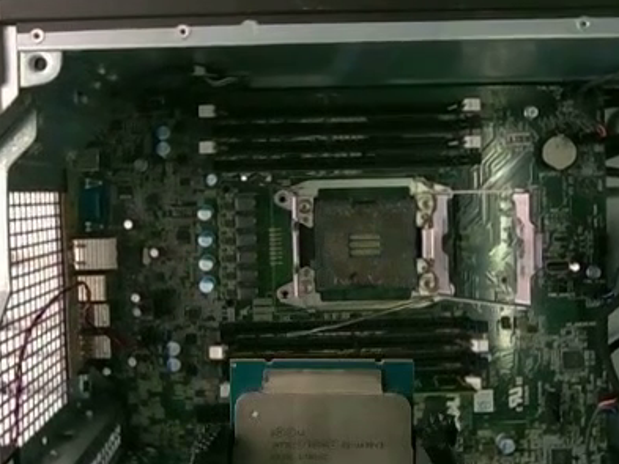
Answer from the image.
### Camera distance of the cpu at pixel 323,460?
15.3 cm

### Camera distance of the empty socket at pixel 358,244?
36.5 cm

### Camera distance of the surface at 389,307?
36.8 cm

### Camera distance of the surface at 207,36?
20.9 cm

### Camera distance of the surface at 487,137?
36.7 cm

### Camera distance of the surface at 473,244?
37.1 cm

